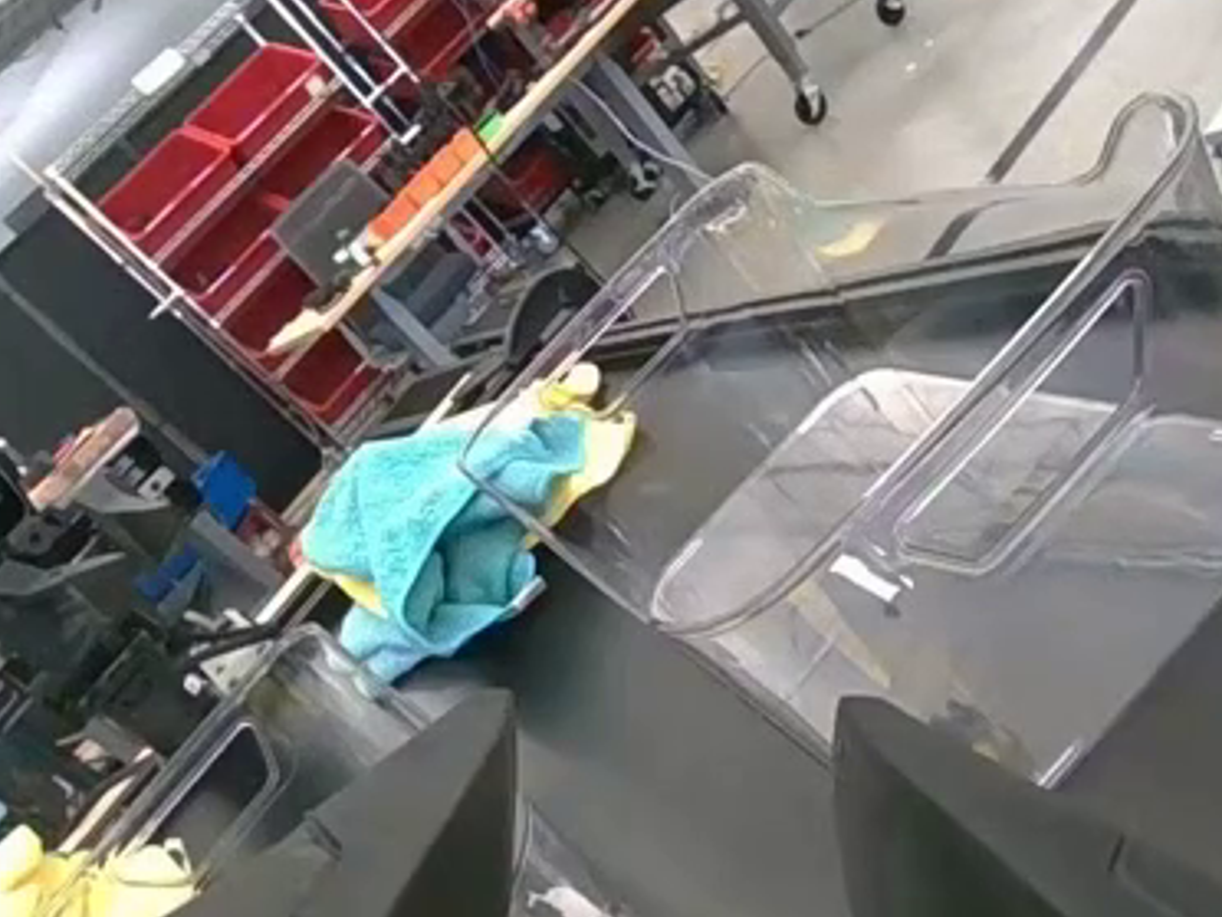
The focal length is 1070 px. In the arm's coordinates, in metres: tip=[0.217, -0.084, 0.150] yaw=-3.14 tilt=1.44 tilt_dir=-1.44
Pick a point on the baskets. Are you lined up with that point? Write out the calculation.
Baskets: pixel (973, 514)
Spot straight below the gripper: below the picture
Offset right in the picture ≈ 0.024 m
Offset up in the picture ≈ 0.144 m
Picture right, in the arm's axes = (cos(yaw), sin(yaw)) = (cos(-3.14), sin(-3.14)) = (-1.000, -0.002)
Picture up, in the arm's axes = (-sin(yaw), cos(yaw)) = (0.002, -1.000)
Move = offset right * picture right + offset up * picture up = 0.024 * (-1.000, -0.002) + 0.144 * (0.002, -1.000) = (-0.024, -0.144) m
Goal = tip + move = (0.217, -0.084) + (-0.024, -0.144) = (0.193, -0.228) m
Length of the move = sqrt((-0.024)^2 + (-0.144)^2) = 0.146 m
Lined up (within 0.02 m)? 0.146 >= 0.02, so no
